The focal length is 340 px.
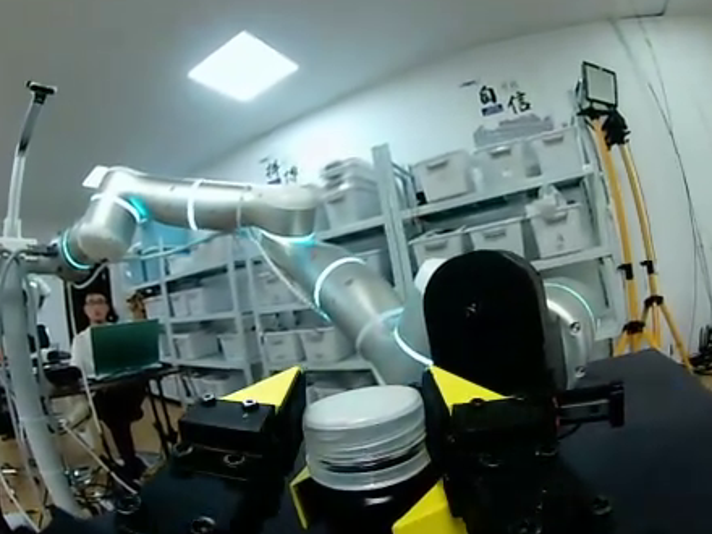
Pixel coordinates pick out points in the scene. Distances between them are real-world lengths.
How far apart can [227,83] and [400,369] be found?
248.2 cm

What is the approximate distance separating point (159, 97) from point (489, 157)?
2475 millimetres

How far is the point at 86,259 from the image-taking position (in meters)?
0.576

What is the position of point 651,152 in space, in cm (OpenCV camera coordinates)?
(192.0, -72.6, 150.3)

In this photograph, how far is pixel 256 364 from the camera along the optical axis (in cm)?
245.7

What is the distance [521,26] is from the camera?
1785mm

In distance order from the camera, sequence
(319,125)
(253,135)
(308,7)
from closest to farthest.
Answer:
(308,7), (319,125), (253,135)

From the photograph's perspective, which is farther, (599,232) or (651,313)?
(599,232)

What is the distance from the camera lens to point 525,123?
1.957m

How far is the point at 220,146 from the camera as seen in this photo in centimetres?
316.6

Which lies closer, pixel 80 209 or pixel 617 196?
pixel 617 196

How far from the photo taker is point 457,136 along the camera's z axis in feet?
7.230

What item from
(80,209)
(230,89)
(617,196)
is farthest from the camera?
(80,209)

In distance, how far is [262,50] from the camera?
6.095ft

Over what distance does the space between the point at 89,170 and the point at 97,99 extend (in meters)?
1.416

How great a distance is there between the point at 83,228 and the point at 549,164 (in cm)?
189.3

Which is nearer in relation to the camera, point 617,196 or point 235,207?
point 235,207

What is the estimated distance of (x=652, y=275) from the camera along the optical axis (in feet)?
4.239

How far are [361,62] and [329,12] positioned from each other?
0.587 m

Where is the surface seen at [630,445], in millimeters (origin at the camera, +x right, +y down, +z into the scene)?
(301, 204, 247)

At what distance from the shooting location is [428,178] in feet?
5.804

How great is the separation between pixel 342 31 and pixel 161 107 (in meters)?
1.613

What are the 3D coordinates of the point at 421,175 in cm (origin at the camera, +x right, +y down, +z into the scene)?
(35.4, -49.5, 178.0)
